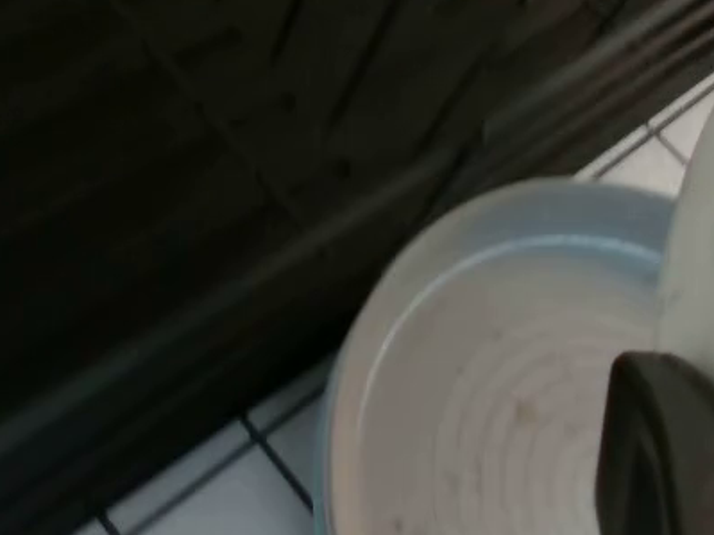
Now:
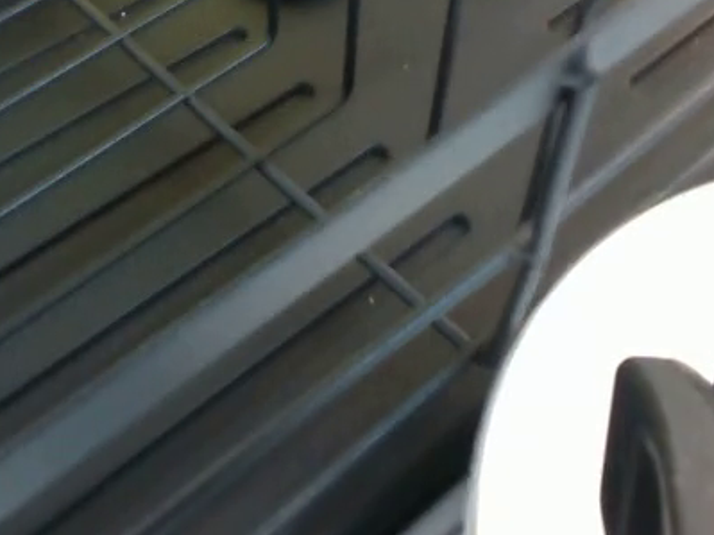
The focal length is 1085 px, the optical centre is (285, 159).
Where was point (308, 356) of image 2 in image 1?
[217, 263]
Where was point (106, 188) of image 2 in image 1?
[61, 99]
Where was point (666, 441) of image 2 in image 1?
on the gripper
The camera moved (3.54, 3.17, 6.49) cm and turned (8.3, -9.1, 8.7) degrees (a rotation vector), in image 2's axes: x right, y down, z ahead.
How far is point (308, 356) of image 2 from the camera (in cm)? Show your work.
Same point in image 1: (217, 263)
Lens distortion: small
Corrected for the turn = (217, 263) rotated by (-8.3, 9.1, -8.7) degrees = (419, 422)
Disparity in x = 419 - 308 = 111 px
Pixels from centre = 419 - 285 = 134 px
Depth = (focal length · move right - pixels from centre · move ahead) / disparity = (1085 · 3.54 - 134 · 6.49) / 111 = (3840.9 - 869.66) / 111 = 2971.24 / 111 = 26.8 cm
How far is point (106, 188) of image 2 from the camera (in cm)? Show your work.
Same point in image 1: (61, 99)
Lens distortion: small
Corrected for the turn = (61, 99) rotated by (-8.3, 9.1, -8.7) degrees = (241, 277)
Disparity in x = 241 - 106 = 135 px
Pixels from centre = 241 - 285 = -44 px
Depth = (focal length · move right - pixels from centre · move ahead) / disparity = (1085 · 3.54 - (-44) · 6.49) / 135 = (3840.9 - (-285.56)) / 135 = 4126.46 / 135 = 30.6 cm
